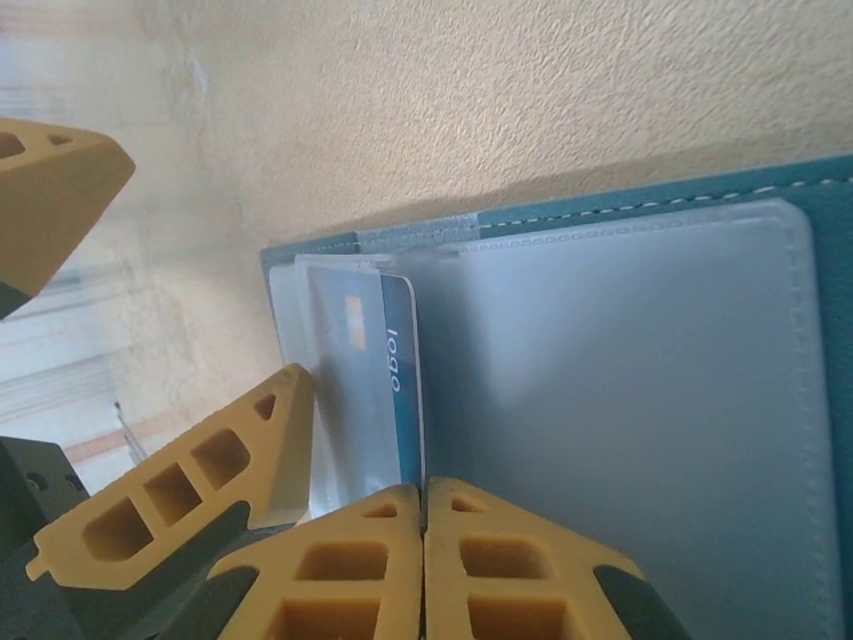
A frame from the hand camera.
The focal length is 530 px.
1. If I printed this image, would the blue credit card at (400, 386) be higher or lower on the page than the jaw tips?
higher
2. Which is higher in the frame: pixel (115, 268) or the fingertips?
pixel (115, 268)
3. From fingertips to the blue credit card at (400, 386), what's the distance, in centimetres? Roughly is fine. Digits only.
2
